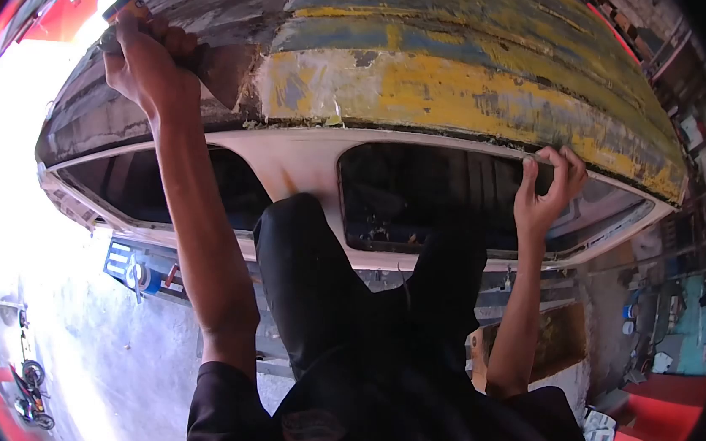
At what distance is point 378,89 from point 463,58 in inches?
4.22

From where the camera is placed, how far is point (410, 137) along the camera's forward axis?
283 millimetres

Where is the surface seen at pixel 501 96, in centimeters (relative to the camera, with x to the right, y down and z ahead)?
(17.4, -14.7, 24.5)

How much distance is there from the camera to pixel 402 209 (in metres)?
0.867

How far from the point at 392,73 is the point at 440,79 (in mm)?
54

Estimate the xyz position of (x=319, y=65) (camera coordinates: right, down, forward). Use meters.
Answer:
(-0.035, -0.172, 0.250)

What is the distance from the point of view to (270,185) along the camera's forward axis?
433 mm

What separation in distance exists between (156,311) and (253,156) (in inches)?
98.41

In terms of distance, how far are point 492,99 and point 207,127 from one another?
14.14 inches

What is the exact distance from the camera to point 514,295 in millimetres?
331

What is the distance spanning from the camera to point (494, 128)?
26.6 centimetres

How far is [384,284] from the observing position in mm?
843

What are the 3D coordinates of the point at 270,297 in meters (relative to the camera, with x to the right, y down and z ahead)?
(-0.140, 0.130, 0.415)

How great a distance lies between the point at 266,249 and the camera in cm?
41.8

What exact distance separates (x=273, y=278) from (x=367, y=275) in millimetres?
499

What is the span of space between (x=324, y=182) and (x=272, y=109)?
0.151 meters

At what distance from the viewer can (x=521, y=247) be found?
314mm

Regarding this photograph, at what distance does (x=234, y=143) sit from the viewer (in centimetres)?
33.5
